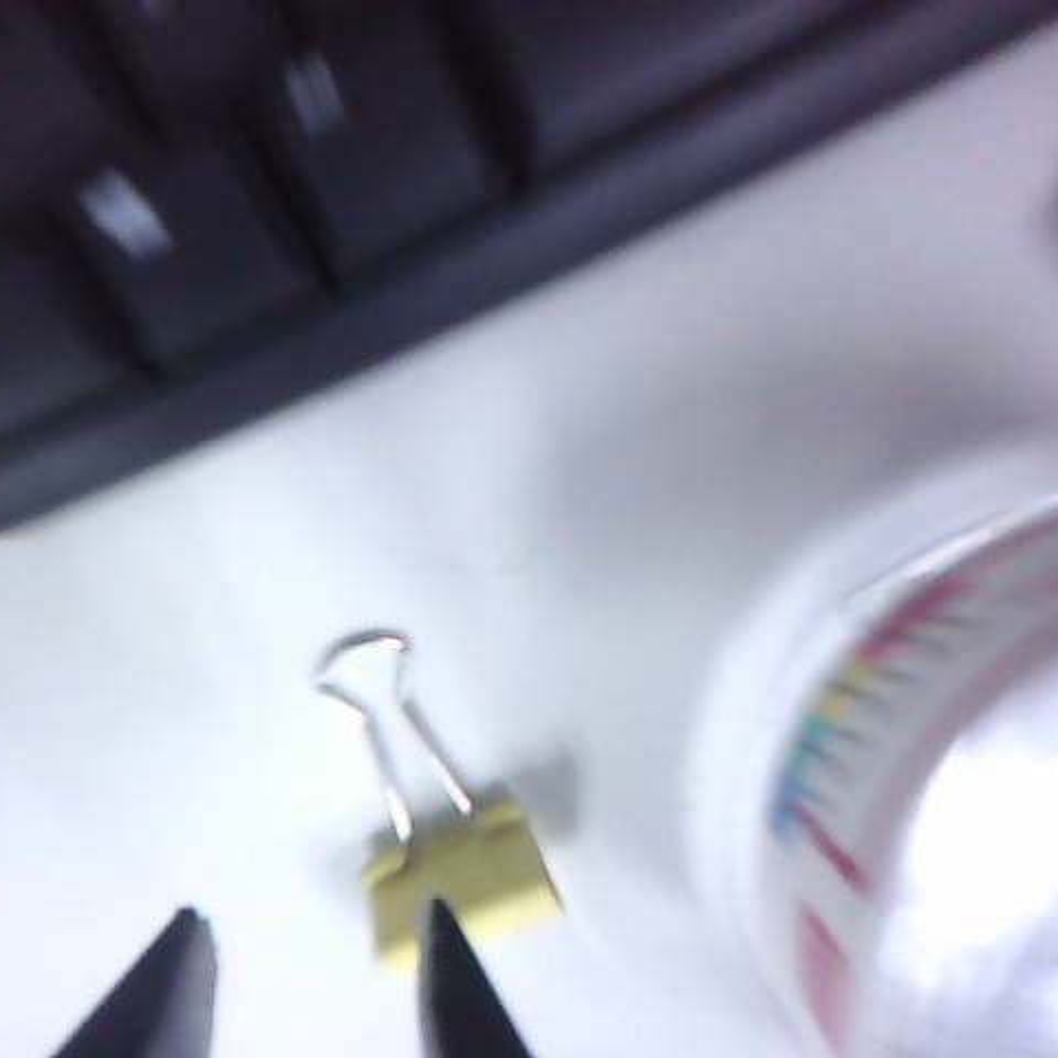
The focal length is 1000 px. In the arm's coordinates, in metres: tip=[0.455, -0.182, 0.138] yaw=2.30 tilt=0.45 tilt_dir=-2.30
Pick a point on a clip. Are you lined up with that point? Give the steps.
Clip: at (455, 871)
Where the gripper would land: (371, 767)
Offset right in the image: about 0.013 m
Offset up in the image: about -0.013 m
Image right, in the arm's axes = (cos(yaw), sin(yaw)) = (cos(2.30), sin(2.30)) = (-0.666, 0.746)
Image up, in the arm's axes = (-sin(yaw), cos(yaw)) = (-0.746, -0.666)
Move = offset right * image right + offset up * image up = 0.013 * (-0.666, 0.746) + (-0.013) * (-0.746, -0.666) = (0.001, 0.018) m
New position = tip + move = (0.455, -0.182) + (0.001, 0.018) = (0.456, -0.164) m
Distance to move = sqrt(0.001^2 + 0.018^2) = 0.018 m
Lined up (within 0.02 m)? 0.018 < 0.02, so yes
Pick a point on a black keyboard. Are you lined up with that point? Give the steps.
Black keyboard: at (243, 199)
Where the gripper would land: (371, 767)
Offset right in the image: about -0.013 m
Offset up in the image: about 0.073 m
Image right, in the arm's axes = (cos(yaw), sin(yaw)) = (cos(2.30), sin(2.30)) = (-0.666, 0.746)
Image up, in the arm's axes = (-sin(yaw), cos(yaw)) = (-0.746, -0.666)
Move = offset right * image right + offset up * image up = -0.013 * (-0.666, 0.746) + 0.073 * (-0.746, -0.666) = (-0.046, -0.058) m
New position = tip + move = (0.455, -0.182) + (-0.046, -0.058) = (0.409, -0.240) m
Distance to move = sqrt((-0.046)^2 + (-0.058)^2) = 0.074 m
Lined up (within 0.02 m)? 0.074 >= 0.02, so no
